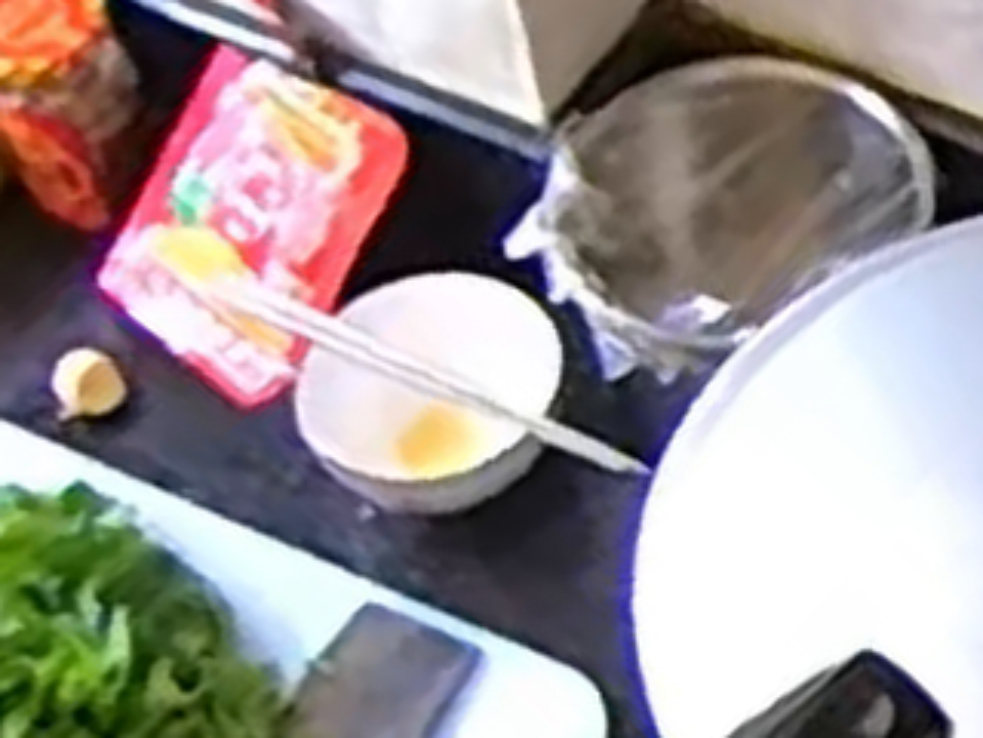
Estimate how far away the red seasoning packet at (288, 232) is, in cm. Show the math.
Edges: (327, 88), (182, 364)
Physical size ≈ 13.7 cm
Apparent size = √((327 − 182)² + (364 − 88)²) = 312 px
Focal length ≈ 2230 px
Depth = focal length × physical size / apparent size = 2230 × 13.7 / 312 = 97.9 cm
